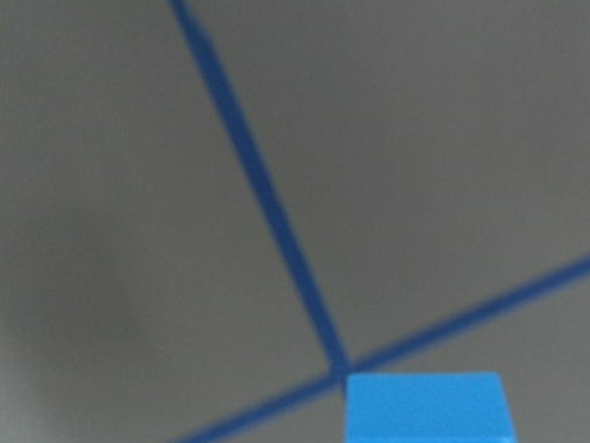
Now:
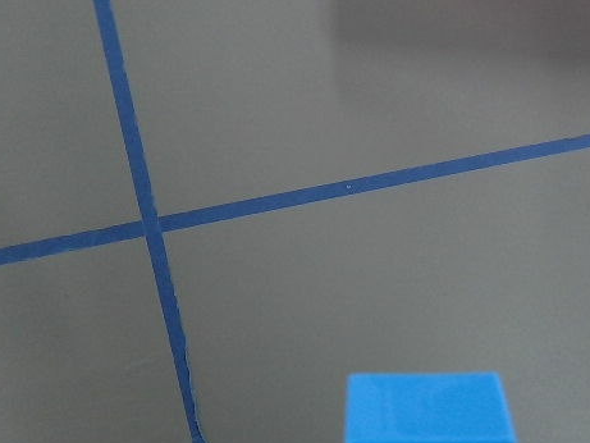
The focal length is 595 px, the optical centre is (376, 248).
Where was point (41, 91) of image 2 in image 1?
out of view
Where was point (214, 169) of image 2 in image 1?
out of view
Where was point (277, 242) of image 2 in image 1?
out of view
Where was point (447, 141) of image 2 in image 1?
out of view
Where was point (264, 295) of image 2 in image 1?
out of view
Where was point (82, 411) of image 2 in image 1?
out of view
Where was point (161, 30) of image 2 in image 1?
out of view
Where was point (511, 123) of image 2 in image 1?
out of view
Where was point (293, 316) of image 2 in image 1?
out of view
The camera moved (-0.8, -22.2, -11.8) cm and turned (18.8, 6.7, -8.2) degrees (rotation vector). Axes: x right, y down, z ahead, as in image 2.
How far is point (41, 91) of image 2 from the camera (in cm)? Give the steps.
In image 1: out of view, so can't triangulate
Depth ≈ 35.9 cm
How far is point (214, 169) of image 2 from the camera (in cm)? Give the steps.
In image 1: out of view, so can't triangulate
Depth ≈ 38.2 cm
